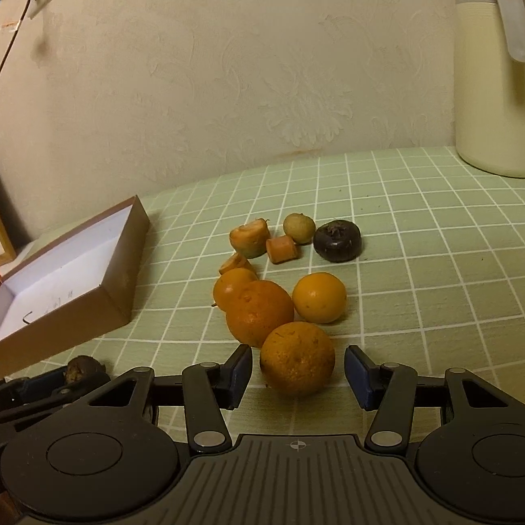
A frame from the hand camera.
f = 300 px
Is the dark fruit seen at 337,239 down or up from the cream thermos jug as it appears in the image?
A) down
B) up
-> A
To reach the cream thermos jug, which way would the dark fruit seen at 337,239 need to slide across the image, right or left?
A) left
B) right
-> B
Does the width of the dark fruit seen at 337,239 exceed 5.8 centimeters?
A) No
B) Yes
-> A
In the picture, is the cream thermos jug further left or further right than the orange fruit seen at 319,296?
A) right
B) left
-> A
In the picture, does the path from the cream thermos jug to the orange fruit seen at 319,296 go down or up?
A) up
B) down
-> B
